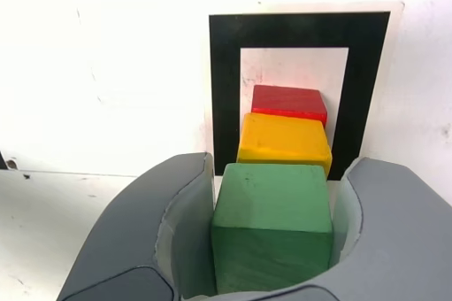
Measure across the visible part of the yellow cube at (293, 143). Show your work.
Real size: about 4.0 cm
Opposite edges: (240, 136), (329, 149)
Size in pixels = sqrt((329 - 240)^2 + (149 - 136)^2) = 90 px
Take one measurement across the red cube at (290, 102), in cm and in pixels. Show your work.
Real size: about 4.1 cm
Opposite edges: (253, 95), (325, 109)
Size in pixels = sqrt((325 - 253)^2 + (109 - 95)^2) = 73 px
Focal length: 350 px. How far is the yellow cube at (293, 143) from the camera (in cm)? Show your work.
Distance from the camera = focal length * real size / size in pixels = 350 * 4.0 / 90 = 15.6 cm
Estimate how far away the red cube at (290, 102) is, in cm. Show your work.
Distance from the camera = focal length * real size / size in pixels = 350 * 4.1 / 73 = 19.7 cm
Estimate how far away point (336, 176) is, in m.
0.240
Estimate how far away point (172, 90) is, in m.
0.223
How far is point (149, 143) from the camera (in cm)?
24.7
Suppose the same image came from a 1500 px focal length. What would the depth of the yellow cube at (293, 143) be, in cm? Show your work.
Distance from the camera = focal length * real size / size in pixels = 1500 * 4.0 / 90 = 66.7 cm
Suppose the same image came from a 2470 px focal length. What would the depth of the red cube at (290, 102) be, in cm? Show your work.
Distance from the camera = focal length * real size / size in pixels = 2470 * 4.1 / 73 = 138.7 cm
